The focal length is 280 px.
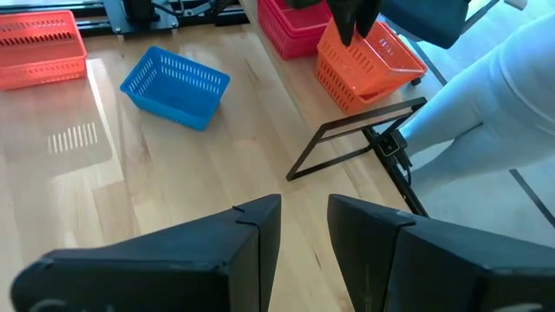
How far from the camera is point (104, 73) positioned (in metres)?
0.53

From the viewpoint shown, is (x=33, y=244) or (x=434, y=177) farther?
(x=434, y=177)

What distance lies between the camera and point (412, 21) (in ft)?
3.67

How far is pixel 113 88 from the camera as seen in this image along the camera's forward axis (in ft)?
1.72

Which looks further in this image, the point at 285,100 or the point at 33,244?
the point at 285,100

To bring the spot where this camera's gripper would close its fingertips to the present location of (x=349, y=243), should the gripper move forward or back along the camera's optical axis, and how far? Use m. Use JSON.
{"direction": "back", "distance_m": 0.025}

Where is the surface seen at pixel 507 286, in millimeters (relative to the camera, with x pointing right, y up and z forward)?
(30, -17, 37)

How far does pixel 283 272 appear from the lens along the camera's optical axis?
455 mm

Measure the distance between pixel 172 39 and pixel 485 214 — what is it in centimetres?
168.0

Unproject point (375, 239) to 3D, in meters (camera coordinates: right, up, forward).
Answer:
(0.024, -0.020, 0.070)

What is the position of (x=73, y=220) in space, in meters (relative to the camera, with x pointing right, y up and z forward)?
(-0.306, -0.089, 0.411)

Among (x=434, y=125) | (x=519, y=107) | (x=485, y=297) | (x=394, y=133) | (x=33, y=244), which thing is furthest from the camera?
(x=434, y=125)

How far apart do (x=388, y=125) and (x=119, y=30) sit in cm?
57.3

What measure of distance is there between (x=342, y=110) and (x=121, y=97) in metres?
0.40

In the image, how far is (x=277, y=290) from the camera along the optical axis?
0.44m

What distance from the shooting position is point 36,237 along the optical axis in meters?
0.39

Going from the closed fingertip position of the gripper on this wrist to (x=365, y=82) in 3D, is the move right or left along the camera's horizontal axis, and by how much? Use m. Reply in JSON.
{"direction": "right", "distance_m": 0.100}

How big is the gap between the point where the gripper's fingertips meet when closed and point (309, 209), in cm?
41.6

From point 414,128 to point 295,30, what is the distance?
0.67 meters

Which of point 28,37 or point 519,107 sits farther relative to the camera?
point 519,107

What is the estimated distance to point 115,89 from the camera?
20.62 inches

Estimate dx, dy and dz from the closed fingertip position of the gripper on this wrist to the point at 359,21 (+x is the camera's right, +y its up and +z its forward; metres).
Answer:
(0.085, 0.186, 0.224)

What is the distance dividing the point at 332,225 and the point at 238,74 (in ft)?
1.87

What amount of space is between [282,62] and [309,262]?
1.091 feet

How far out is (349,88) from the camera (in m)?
0.38

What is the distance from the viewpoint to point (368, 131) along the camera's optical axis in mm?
613

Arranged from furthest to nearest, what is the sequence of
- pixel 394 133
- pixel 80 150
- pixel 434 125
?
pixel 434 125 > pixel 394 133 > pixel 80 150
